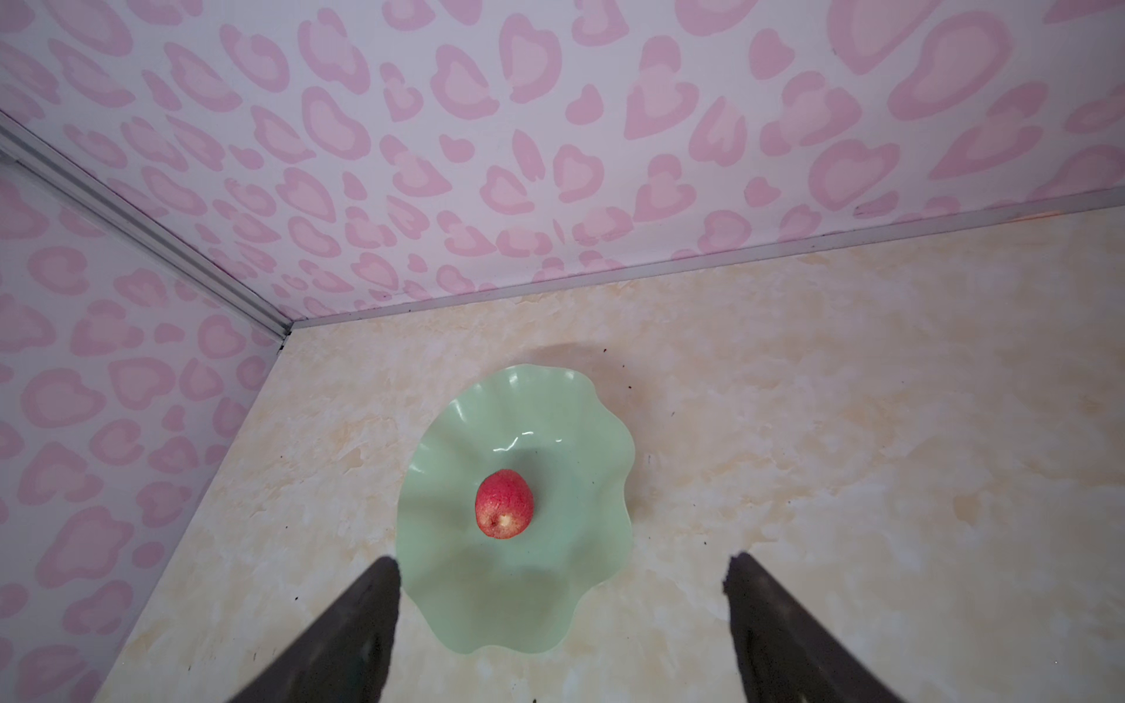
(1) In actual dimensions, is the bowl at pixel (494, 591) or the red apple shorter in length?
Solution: red apple
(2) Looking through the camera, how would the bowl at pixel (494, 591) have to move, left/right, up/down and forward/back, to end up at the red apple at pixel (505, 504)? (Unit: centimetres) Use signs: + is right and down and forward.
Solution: [0.9, -6.9, 0.5]
